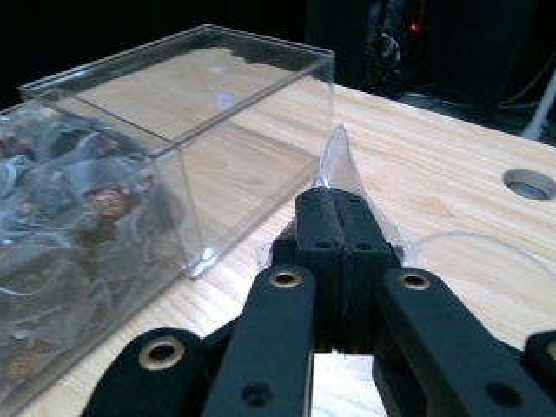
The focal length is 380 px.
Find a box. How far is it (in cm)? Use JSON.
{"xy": [106, 186], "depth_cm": 21.2}
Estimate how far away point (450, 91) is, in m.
1.796
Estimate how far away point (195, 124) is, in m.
0.424
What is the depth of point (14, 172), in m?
0.224
